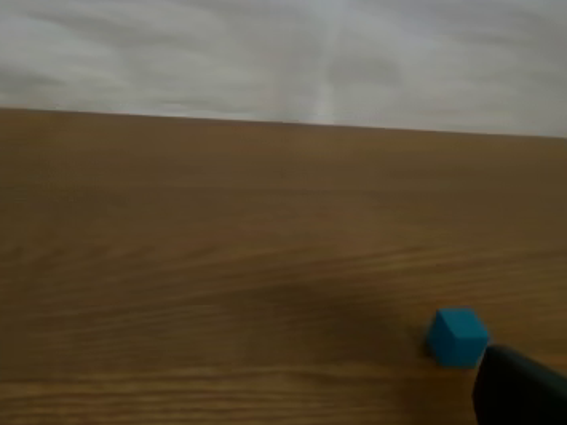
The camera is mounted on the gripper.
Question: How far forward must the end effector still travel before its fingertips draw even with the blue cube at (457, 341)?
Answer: approx. 191mm

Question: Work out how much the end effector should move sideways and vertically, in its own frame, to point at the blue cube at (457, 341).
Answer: 141mm to the right / 164mm down

